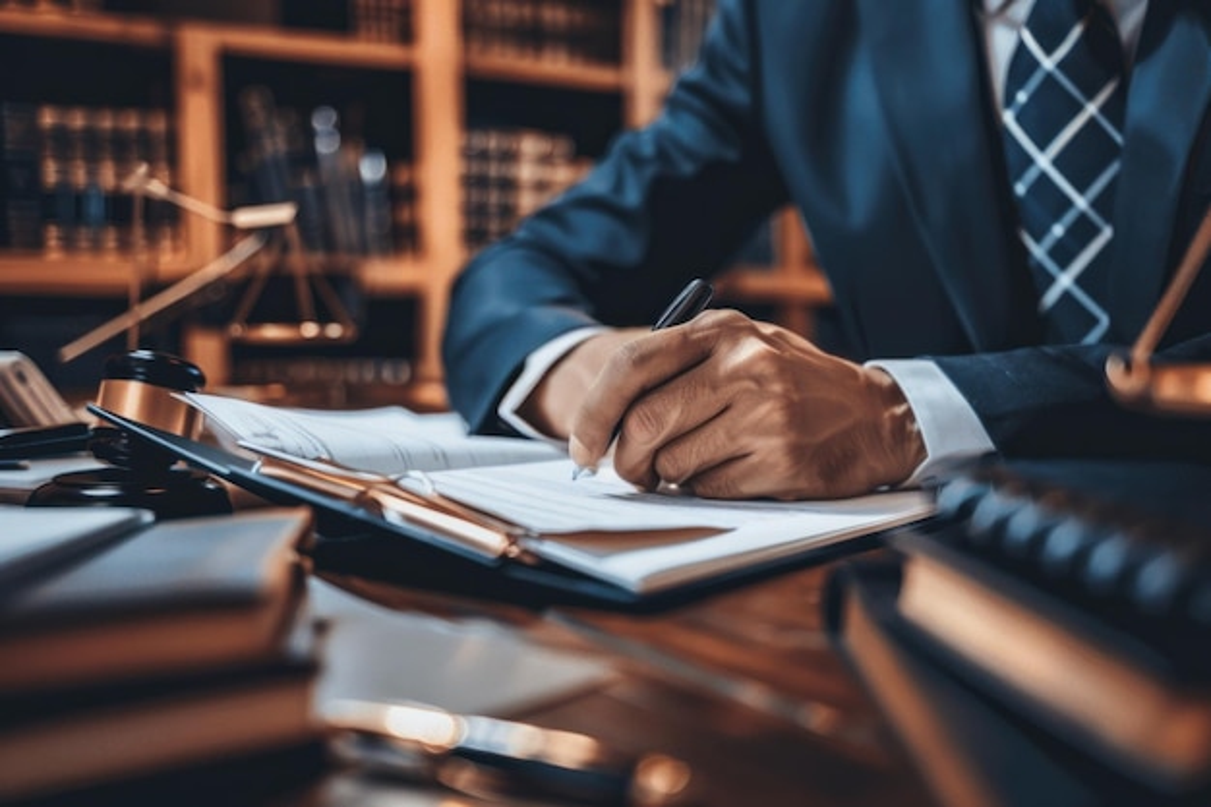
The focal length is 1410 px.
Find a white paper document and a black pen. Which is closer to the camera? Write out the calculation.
White paper document: pixel (563, 504), depth: about 60.4 cm
Black pen: pixel (670, 318), depth: about 69.9 cm
Compare the depths: 60.4 < 69.9
Answer: white paper document
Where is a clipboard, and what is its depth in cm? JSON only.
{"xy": [436, 550], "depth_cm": 55.0}
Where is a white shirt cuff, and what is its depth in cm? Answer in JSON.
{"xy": [937, 417], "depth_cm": 68.2}
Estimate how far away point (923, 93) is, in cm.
93.2
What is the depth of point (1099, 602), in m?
0.406
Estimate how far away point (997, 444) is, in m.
0.673
